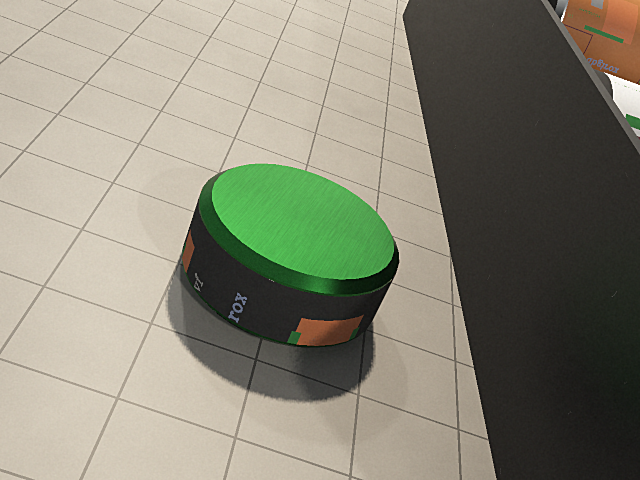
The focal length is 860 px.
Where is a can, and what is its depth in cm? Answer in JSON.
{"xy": [288, 255], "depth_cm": 32.0}
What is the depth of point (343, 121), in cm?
52.1
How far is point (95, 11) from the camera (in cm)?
52.7
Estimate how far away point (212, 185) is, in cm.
34.3
